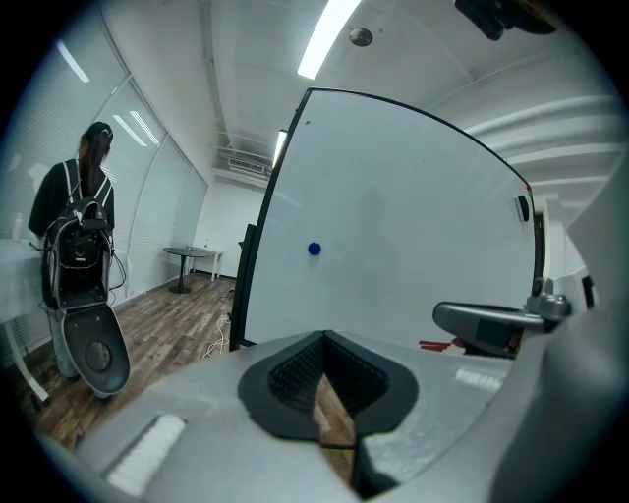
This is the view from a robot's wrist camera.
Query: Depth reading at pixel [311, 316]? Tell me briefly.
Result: It's about 347 mm away.
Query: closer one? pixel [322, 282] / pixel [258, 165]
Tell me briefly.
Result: Pixel [322, 282], I think.
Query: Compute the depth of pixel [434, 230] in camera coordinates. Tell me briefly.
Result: Pixel [434, 230] sits about 343 mm away.
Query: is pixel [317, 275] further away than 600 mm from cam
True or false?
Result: False.
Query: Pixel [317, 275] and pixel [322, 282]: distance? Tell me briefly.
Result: I'd say 20 mm.
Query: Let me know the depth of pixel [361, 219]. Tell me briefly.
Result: Maybe 352 mm.
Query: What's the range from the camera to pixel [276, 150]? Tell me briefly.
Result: 2233 mm.
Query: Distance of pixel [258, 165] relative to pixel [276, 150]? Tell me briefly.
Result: Around 1343 mm.
